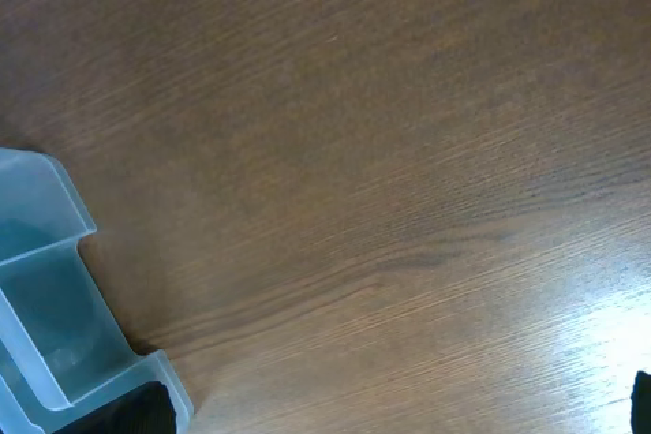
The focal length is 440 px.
With respect to the gripper tips, the lateral displacement of the container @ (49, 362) is 8.0 in to the left.
Moving straight along its axis, the tool tip reaches the level of the container after 5.5 in.
